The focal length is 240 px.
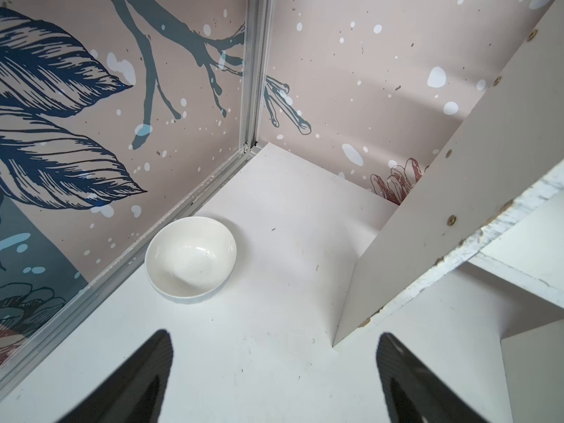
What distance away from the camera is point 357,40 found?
44.1 cm

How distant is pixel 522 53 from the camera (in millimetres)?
185

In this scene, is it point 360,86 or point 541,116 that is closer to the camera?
point 541,116

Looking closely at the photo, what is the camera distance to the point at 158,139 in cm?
38.4

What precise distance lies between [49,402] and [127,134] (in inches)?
12.16

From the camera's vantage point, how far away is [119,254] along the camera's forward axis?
16.09 inches

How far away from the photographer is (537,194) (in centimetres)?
11.6

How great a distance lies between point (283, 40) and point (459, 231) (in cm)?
49.4

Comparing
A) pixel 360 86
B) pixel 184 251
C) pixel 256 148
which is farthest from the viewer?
pixel 256 148

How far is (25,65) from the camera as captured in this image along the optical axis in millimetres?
207

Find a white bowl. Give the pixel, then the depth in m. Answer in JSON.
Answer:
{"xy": [191, 256], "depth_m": 0.366}

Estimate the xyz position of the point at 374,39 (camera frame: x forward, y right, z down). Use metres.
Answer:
(0.430, 0.169, -0.295)

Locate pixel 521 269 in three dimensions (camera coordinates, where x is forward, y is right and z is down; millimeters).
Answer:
(147, 145, 33)

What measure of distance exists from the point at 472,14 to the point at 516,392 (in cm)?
51.4

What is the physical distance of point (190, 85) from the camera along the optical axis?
39.7cm

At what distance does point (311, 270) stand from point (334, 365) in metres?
0.131

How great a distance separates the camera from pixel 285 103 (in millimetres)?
566

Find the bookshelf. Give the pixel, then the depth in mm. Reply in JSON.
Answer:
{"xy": [455, 205], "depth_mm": 180}

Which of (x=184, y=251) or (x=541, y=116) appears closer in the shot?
(x=541, y=116)
